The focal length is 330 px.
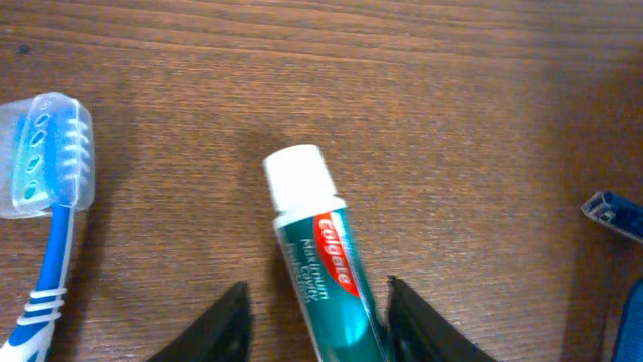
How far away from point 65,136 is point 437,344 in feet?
0.38

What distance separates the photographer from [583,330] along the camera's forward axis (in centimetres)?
12.2

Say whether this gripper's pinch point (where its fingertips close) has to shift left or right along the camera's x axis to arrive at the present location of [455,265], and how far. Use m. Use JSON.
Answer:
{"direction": "right", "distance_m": 0.051}

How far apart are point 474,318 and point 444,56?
0.354 feet

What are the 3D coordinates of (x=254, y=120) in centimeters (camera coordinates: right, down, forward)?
(-2.6, -2.4, 12.4)

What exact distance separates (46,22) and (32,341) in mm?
113

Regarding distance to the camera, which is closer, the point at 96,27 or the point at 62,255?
the point at 62,255

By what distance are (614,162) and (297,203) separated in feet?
0.48

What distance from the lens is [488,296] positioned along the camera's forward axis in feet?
0.39

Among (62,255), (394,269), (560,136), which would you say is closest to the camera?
(62,255)

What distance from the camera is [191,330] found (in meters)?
0.07

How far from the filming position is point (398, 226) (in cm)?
12.2

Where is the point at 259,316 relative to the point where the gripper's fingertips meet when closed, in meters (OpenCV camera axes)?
(-0.020, 0.011, 0.013)

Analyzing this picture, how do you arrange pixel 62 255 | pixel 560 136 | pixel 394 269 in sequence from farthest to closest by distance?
pixel 560 136 → pixel 394 269 → pixel 62 255

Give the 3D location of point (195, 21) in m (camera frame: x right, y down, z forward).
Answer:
(-0.051, -0.065, 0.132)

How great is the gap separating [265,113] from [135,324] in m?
0.08

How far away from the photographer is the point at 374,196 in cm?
12.3

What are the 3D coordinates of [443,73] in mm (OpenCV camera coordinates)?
(53, -47, 141)

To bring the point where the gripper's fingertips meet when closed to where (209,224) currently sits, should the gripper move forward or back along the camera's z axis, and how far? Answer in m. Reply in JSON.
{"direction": "forward", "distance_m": 0.018}

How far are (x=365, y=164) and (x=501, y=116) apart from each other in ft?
0.22

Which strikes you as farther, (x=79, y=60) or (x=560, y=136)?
(x=560, y=136)

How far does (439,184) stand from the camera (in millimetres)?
128

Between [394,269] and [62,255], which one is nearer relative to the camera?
[62,255]

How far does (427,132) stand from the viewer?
5.24 inches

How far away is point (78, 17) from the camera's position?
12.5cm

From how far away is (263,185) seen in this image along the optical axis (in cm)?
11.9

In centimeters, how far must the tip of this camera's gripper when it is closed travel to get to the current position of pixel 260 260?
2.7
